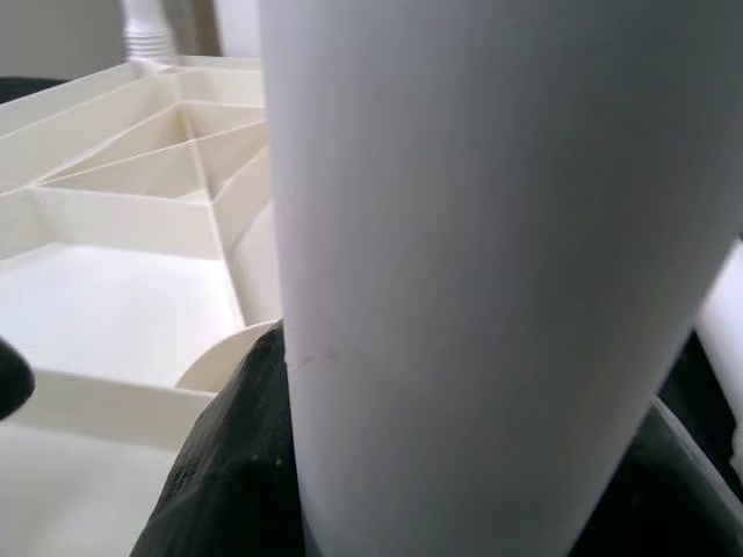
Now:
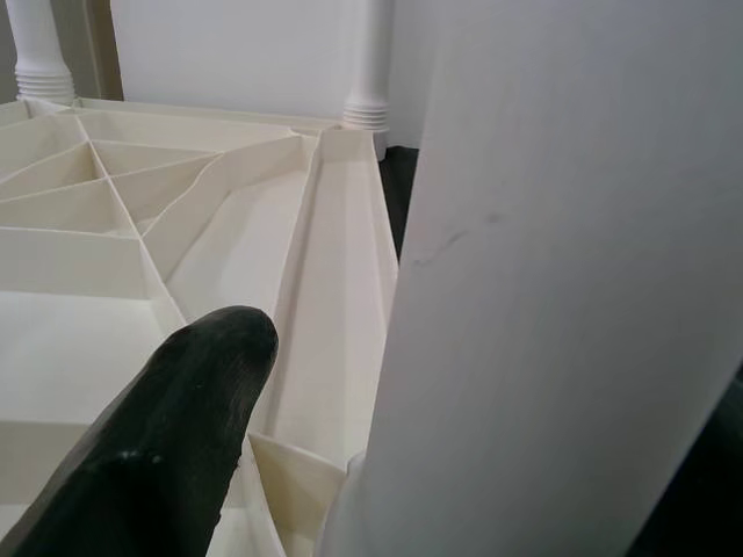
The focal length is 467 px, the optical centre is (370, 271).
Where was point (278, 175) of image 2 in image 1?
hidden
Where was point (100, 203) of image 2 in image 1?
[183, 166]
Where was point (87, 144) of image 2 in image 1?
[179, 106]
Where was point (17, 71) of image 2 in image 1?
[128, 32]
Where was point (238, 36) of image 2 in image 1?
out of view
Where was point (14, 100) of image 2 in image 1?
[124, 62]
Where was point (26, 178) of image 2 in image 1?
[124, 141]
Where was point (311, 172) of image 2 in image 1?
hidden
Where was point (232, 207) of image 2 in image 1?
hidden
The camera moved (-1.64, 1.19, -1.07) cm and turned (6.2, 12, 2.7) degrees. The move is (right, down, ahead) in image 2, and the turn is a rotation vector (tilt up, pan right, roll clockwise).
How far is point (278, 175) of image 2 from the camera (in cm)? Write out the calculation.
In image 1: hidden, so can't triangulate
Estimated depth ≈ 38.5 cm
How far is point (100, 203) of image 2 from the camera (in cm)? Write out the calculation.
In image 1: (183, 166)
Lens distortion: small
Corrected for the turn = (183, 166) rotated by (-6.2, -12, -2.7) degrees = (58, 221)
Disparity in x = 58 - 100 = -42 px
Pixels from centre = 58 - 370 = -312 px
Depth = (focal length × move right - pixels from centre × move ahead) / disparity = (467 × (-1.64) - (-312) × (-1.07)) / (-42) = (-765.88 - 333.84) / (-42) = -1099.72 / (-42) = 26.2 cm
